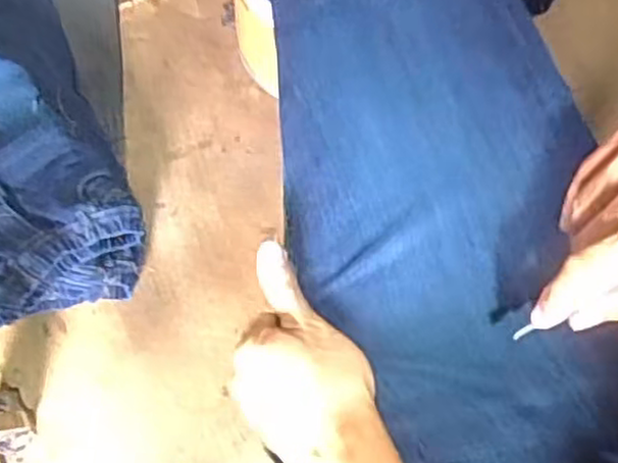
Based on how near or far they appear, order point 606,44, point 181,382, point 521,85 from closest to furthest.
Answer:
1. point 521,85
2. point 181,382
3. point 606,44

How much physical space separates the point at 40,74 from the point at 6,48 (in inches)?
2.94

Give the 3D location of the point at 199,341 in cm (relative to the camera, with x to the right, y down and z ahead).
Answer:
(-20.0, 20.0, 132.6)

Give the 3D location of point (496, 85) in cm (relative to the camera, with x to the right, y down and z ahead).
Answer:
(11.5, -9.1, 47.7)

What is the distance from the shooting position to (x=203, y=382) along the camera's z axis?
1.31 m

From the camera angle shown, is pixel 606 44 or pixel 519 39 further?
pixel 606 44

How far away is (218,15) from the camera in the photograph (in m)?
1.54

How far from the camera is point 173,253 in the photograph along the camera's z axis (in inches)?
53.93

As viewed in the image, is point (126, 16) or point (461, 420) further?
point (126, 16)

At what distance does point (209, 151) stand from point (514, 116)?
3.372ft

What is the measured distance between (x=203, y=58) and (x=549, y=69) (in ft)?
3.71

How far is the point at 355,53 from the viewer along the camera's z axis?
48.0cm

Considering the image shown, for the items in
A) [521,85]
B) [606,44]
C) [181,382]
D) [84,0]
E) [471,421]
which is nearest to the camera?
[471,421]

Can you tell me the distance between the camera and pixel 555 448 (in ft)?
1.35

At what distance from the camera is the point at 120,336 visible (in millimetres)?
1321

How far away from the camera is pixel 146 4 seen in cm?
151.9

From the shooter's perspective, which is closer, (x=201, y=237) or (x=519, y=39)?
(x=519, y=39)

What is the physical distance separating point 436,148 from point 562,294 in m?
0.13

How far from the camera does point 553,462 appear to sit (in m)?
0.41

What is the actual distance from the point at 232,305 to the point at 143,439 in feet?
0.95

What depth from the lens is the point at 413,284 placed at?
1.464 ft

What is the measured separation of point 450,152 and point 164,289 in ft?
3.14

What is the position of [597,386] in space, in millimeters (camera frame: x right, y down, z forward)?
(160, 87, 427)
